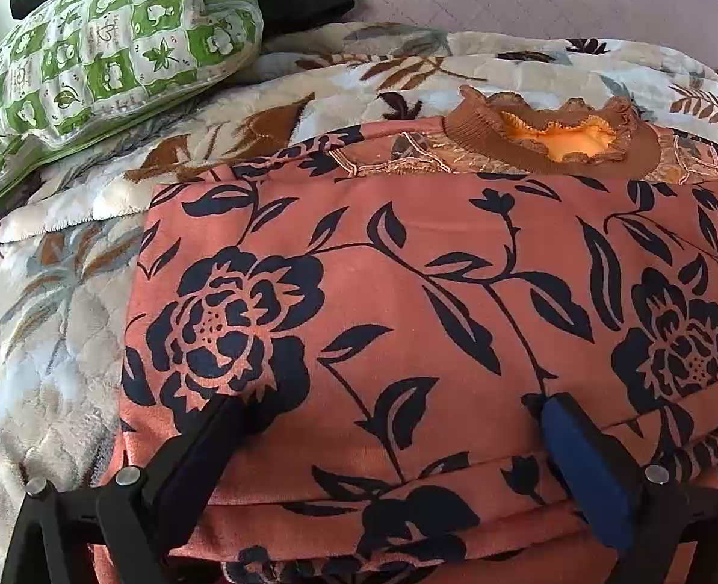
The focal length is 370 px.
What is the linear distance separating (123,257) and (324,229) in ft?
0.435

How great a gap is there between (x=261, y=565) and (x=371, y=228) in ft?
0.413

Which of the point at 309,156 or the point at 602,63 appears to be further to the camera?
the point at 602,63

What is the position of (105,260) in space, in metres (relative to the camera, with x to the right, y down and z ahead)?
(-0.158, -0.019, 0.189)

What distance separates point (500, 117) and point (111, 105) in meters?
0.302

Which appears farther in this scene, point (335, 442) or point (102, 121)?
point (102, 121)

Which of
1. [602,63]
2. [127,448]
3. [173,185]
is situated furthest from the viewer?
[602,63]

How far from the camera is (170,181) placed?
0.201m

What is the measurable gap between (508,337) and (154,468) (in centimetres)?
11.0

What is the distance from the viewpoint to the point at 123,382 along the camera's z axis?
0.118 metres

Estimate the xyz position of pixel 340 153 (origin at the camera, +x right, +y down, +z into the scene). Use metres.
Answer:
(-0.011, -0.077, 0.196)

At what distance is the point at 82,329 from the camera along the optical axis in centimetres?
15.9

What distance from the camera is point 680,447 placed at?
0.079 metres

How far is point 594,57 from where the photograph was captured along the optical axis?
10.97 inches

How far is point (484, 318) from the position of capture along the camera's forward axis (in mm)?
118

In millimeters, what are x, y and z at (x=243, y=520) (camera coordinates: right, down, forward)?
(-34, 65, 88)

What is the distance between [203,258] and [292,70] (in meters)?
0.262

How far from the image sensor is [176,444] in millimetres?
80

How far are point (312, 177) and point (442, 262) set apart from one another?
0.291 feet

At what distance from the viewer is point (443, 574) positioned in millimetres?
79

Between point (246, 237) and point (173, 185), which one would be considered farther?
point (173, 185)

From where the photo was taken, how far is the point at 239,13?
237mm

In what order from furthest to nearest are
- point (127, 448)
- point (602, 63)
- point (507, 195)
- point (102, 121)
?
1. point (602, 63)
2. point (102, 121)
3. point (507, 195)
4. point (127, 448)
